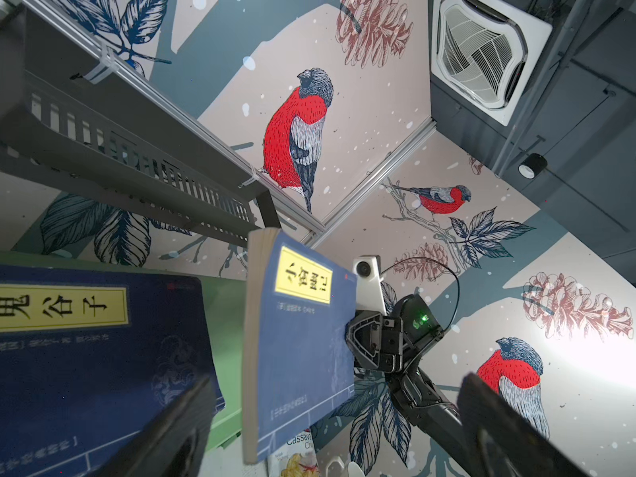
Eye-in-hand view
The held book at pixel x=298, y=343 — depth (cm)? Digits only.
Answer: 20.4
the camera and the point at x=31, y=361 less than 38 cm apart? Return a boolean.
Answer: true
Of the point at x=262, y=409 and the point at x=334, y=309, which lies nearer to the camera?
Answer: point at x=262, y=409
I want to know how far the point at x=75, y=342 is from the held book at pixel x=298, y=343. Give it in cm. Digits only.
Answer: 14.9
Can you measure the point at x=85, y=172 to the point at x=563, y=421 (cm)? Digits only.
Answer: 102.5
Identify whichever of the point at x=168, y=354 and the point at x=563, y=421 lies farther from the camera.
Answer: point at x=563, y=421
